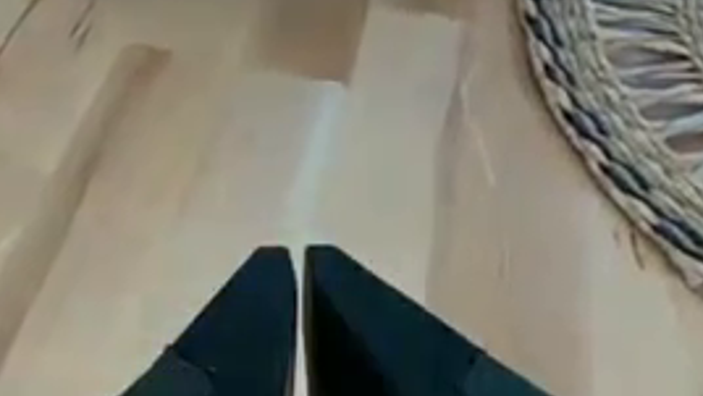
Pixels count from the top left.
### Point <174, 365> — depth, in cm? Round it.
Estimated at 7 cm.

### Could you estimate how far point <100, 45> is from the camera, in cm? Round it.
Close to 32 cm.

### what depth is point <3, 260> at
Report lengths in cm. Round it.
25 cm, roughly.

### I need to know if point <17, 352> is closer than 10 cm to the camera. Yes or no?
no

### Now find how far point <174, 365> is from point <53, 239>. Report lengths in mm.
Just about 204 mm.

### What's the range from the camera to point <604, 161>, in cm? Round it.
About 32 cm from the camera.

